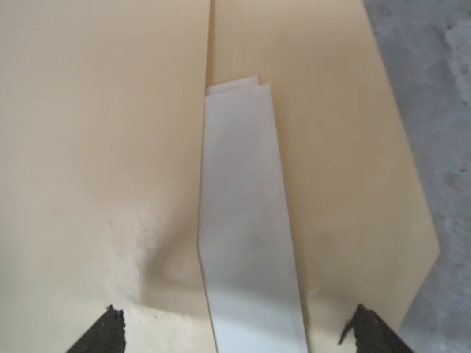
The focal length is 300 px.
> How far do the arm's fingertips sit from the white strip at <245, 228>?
2.9 centimetres
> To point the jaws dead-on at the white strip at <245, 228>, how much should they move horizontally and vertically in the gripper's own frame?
right 0.4 centimetres / up 2.1 centimetres
